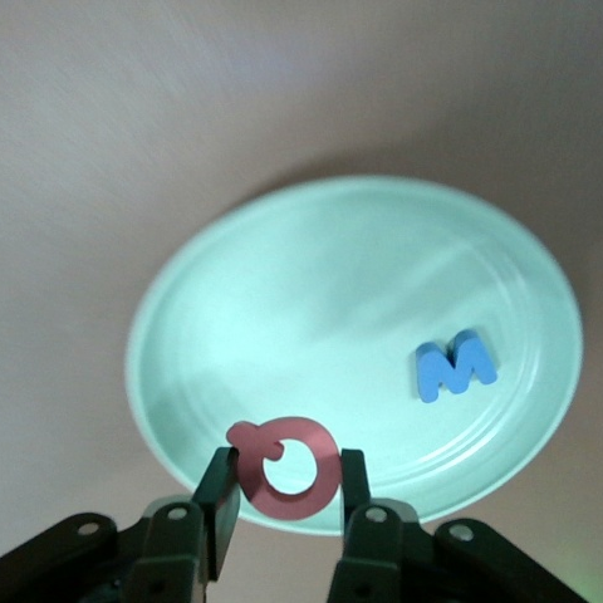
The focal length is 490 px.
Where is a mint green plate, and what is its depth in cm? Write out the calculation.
Pixel: (297, 308)
Endpoints: (138, 311), (578, 373)
Apparent span = sqrt((578 - 138)^2 + (373 - 311)^2) = 444 px
True span: about 18.9 cm
Depth = focal length * true span / apparent span = 490 * 18.9 / 444 = 20.9 cm
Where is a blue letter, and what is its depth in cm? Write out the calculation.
Pixel: (436, 369)
Endpoints: (417, 376), (488, 353)
Apparent span = sqrt((488 - 417)^2 + (376 - 353)^2) = 75 px
True span: about 3.5 cm
Depth = focal length * true span / apparent span = 490 * 3.5 / 75 = 22.9 cm
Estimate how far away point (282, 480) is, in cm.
27.2
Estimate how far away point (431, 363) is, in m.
0.23
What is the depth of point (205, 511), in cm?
12.3
